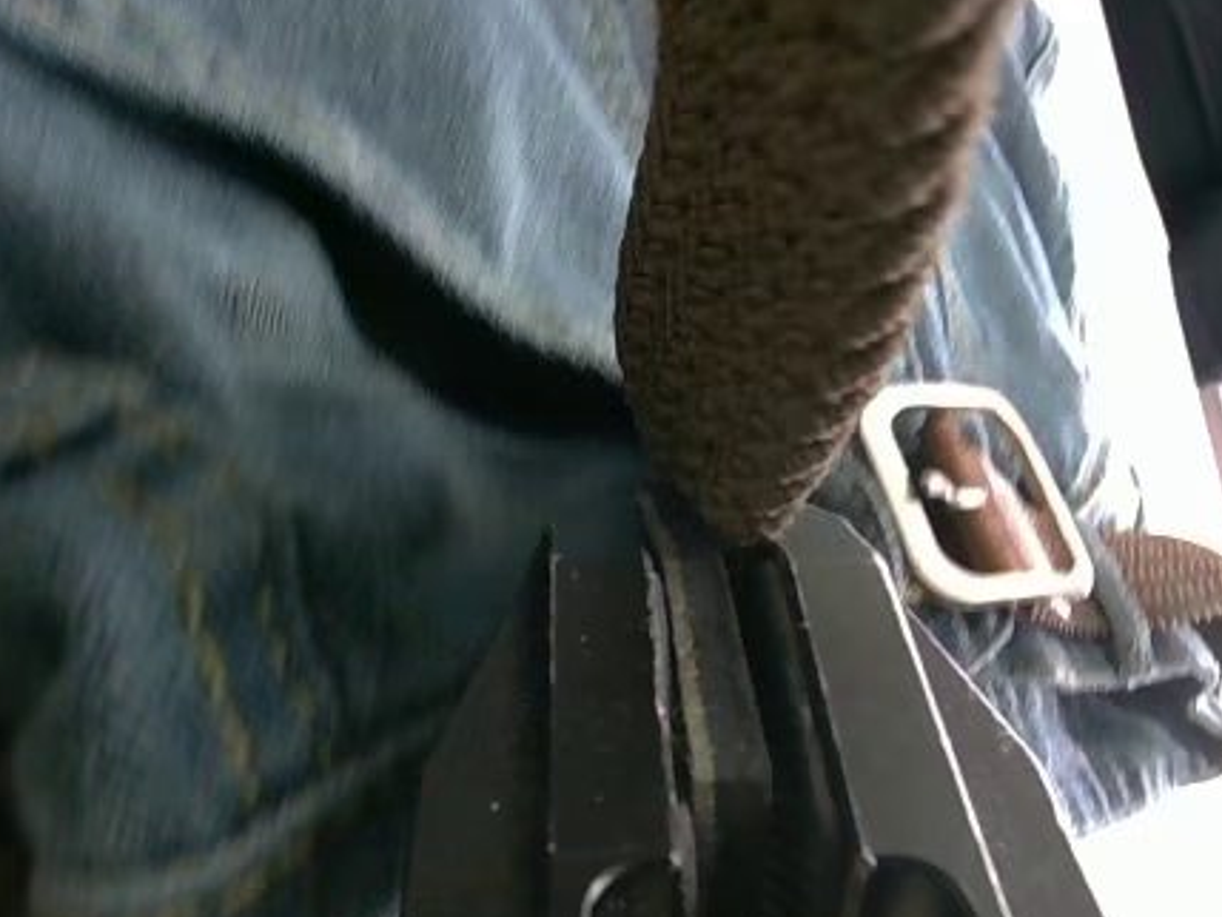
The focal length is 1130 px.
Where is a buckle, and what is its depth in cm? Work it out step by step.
Position in the image: (987, 551)
Edges: (932, 385), (1017, 606)
Apparent size = √((1017 - 932)² + (606 - 385)²) = 237 px
True size ≈ 3.7 cm
Depth = focal length · true size / apparent size = 1130 · 3.7 / 237 = 17.6 cm
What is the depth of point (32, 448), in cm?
7.1
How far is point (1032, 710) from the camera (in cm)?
19.3
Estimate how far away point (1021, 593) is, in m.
0.16
